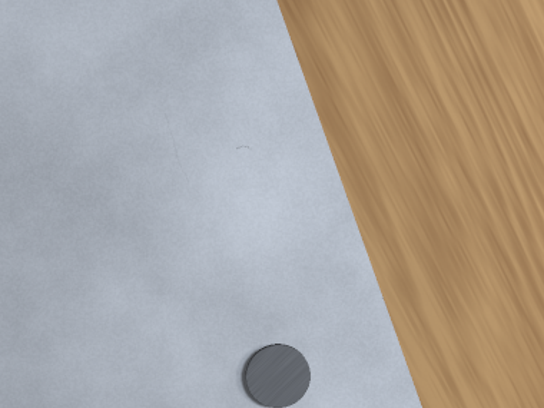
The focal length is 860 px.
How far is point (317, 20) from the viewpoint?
0.256 metres

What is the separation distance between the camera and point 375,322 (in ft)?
0.864

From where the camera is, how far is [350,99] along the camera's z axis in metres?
0.258

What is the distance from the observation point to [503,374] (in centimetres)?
26.9

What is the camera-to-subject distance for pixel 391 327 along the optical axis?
26.4cm

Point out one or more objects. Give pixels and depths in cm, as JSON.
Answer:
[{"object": "coin", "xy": [278, 375], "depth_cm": 26.0}]

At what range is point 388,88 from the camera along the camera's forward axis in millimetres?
259

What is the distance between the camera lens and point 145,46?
0.251 meters
